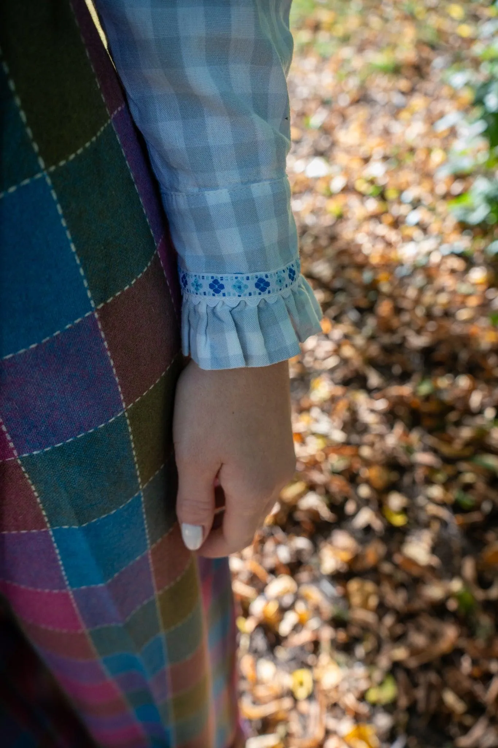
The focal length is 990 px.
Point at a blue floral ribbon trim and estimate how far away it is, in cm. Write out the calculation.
Position in the image: (239, 282)
Endpoints: (181, 286), (298, 279)
Span in the image = sqrt((298 - 181)**2 + (286 - 279)**2) = 117 px
Actual span ~ 8.5 cm
Depth = focal length * actual span / span in the image = 990 * 8.5 / 117 = 71.9 cm
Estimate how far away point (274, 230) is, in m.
0.71
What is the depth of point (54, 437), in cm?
67.6
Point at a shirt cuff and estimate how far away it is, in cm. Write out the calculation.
Position in the image: (246, 317)
Endpoints: (182, 324), (319, 308)
Span in the image = sqrt((319 - 182)**2 + (324 - 308)**2) = 138 px
Actual span ~ 10.0 cm
Depth = focal length * actual span / span in the image = 990 * 10.0 / 138 = 71.7 cm
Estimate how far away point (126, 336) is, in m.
0.69
